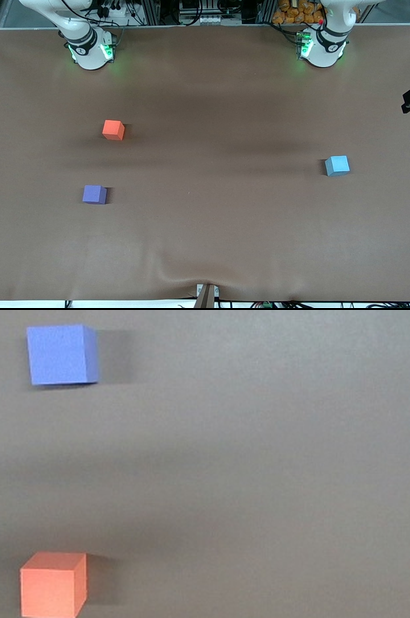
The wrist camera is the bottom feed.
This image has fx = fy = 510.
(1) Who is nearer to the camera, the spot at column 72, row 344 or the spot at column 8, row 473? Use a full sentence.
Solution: The nearer to the camera, of the spot at column 72, row 344 and the spot at column 8, row 473, is the spot at column 72, row 344.
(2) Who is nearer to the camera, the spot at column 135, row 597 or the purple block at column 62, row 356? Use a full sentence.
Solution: The nearer to the camera, of the spot at column 135, row 597 and the purple block at column 62, row 356, is the purple block at column 62, row 356.
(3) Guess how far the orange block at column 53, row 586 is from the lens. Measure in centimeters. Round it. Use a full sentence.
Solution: The orange block at column 53, row 586 has a depth from the camera of 58 centimeters.
